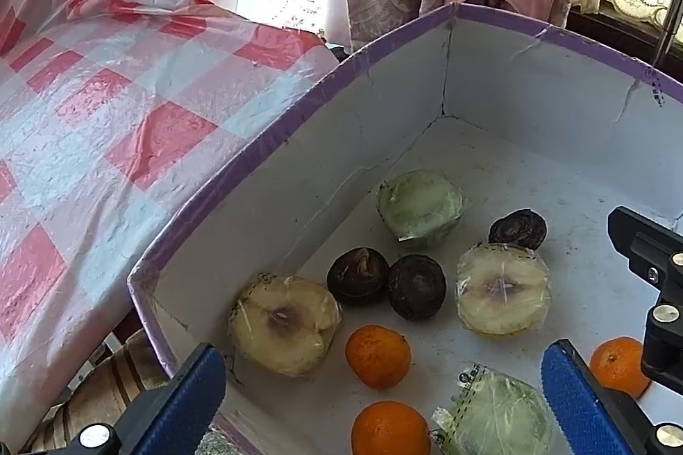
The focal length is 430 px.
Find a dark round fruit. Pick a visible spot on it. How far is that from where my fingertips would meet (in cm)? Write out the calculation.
Where the fingertips would meet: pixel (384, 345), depth: about 13.1 cm
Dark round fruit: pixel (415, 285), depth: about 25.8 cm
Forward = object depth - fingertip depth = 25.8 - 13.1 = 12.7 cm
Right of the fingertips: about 1.9 cm
Down from the fingertips: about -0.3 cm
Straight-line distance = sqrt(forward^2 + right^2 + down^2) = sqrt(12.7^2 + 1.9^2 + (-0.3)^2) = 12.8 cm
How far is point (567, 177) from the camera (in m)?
0.34
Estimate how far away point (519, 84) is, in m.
0.32
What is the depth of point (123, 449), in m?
0.06
